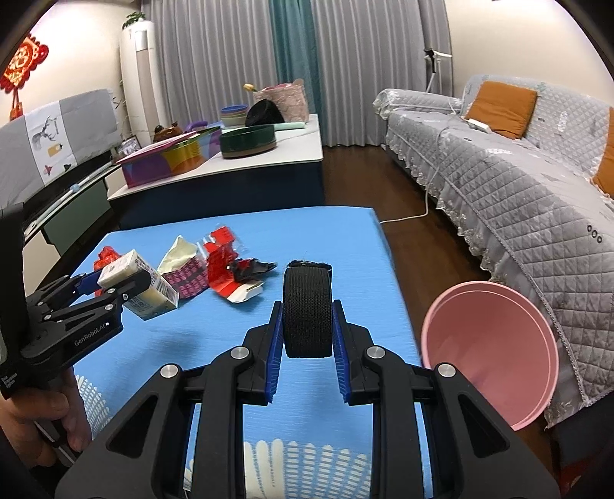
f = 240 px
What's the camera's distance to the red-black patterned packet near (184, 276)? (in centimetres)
approximately 31.4 cm
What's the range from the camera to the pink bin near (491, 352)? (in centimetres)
approximately 32.0 cm
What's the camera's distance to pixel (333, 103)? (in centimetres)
approximately 186.0 cm
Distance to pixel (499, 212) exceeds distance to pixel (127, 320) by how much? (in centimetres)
approximately 23.5 cm
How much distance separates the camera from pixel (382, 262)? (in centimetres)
approximately 32.7 cm
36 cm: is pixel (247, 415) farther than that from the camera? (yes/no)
no
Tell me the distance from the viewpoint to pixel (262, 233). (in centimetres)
approximately 41.5 cm
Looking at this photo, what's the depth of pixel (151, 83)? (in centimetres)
approximately 131.9 cm
